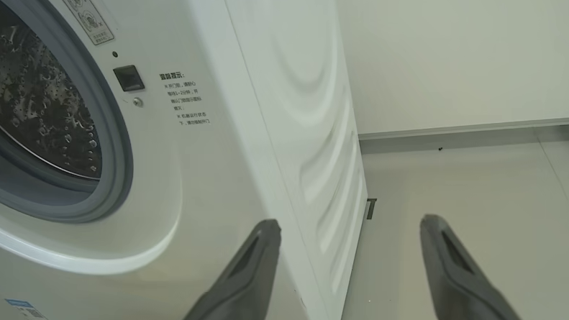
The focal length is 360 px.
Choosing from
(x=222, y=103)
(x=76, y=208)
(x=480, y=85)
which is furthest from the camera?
(x=480, y=85)

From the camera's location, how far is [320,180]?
500mm

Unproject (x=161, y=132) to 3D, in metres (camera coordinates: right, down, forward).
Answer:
(-0.114, -0.026, 0.360)

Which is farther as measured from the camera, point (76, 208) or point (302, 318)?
point (76, 208)

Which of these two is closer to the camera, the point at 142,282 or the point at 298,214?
the point at 298,214

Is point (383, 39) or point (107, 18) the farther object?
point (383, 39)

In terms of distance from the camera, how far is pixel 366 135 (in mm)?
904

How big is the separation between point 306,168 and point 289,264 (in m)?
0.12

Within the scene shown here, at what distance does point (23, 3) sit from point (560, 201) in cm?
85.7

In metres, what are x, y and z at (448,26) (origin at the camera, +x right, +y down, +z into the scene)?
(0.342, -0.283, 0.696)

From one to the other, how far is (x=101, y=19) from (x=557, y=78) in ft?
2.71

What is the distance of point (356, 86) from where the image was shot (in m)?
0.84

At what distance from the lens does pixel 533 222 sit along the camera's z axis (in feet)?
1.97

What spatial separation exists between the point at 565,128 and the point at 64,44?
102.3cm

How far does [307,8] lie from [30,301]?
0.65 m

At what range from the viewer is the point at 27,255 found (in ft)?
1.78

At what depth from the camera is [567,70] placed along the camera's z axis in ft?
2.17

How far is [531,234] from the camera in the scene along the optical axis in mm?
582

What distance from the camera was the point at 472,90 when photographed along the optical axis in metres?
0.75

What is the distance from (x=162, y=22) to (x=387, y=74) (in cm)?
61.6

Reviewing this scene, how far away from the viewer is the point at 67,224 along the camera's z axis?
1.689ft

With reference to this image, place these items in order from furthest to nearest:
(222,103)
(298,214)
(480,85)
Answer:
(480,85), (298,214), (222,103)

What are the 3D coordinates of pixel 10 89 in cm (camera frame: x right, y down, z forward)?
(-38.1, -9.8, 55.6)
